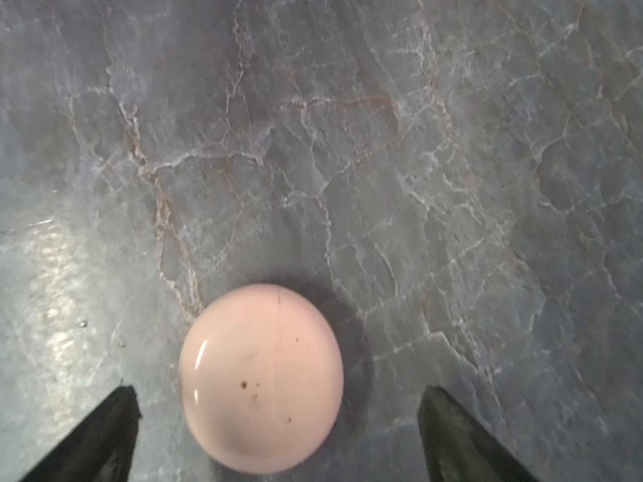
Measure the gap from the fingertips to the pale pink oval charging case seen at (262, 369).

Around 0.9 centimeters

